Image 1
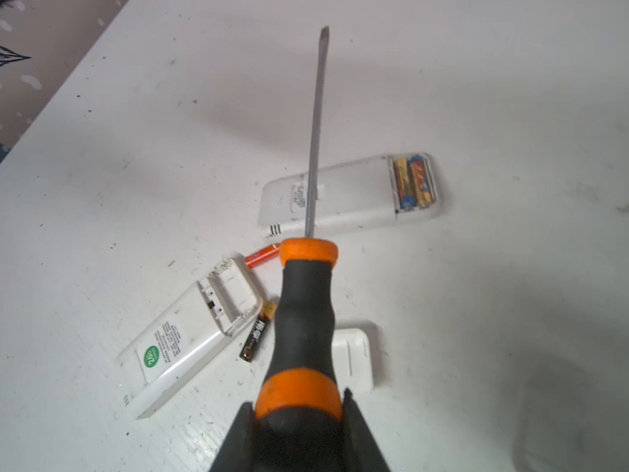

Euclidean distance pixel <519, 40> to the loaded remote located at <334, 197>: 19.3 centimetres
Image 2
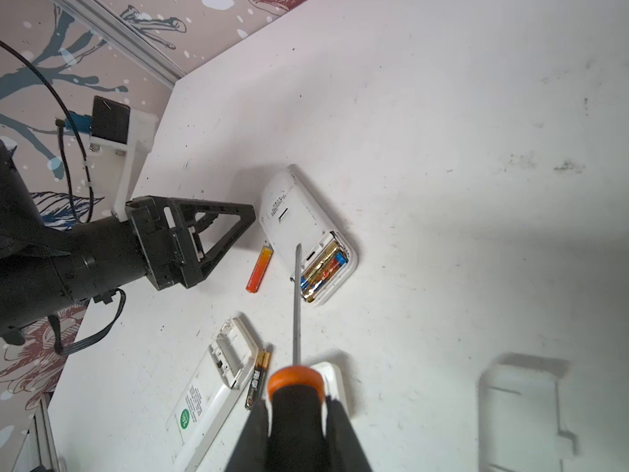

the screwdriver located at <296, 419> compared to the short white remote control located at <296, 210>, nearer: The screwdriver
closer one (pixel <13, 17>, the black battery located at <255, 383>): The black battery located at <255, 383>
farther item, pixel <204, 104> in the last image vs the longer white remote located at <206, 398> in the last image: Pixel <204, 104> in the last image
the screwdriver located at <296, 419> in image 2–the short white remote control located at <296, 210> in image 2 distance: 19.4 centimetres
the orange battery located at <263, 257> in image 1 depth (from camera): 24.1 centimetres
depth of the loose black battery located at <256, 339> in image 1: 21.4 centimetres
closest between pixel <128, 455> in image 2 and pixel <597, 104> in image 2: Pixel <597, 104> in image 2
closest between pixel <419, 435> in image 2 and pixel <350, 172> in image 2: Pixel <419, 435> in image 2
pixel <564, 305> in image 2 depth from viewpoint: 14.7 centimetres
